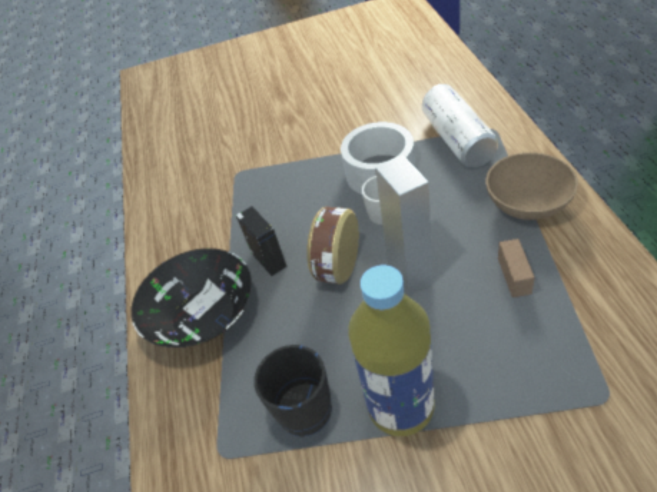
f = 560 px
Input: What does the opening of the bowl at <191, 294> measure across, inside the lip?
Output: 133 mm.
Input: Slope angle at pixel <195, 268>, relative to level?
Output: 49 deg.
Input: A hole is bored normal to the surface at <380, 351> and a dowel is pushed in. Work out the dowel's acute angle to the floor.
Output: 27 deg.
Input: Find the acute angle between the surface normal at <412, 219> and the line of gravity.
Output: 90 deg.
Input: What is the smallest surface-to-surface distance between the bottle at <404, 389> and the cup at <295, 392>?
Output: 30 mm.
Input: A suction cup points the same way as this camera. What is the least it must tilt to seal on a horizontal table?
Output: 43 deg.
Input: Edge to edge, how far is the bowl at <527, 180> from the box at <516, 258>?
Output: 34 mm.
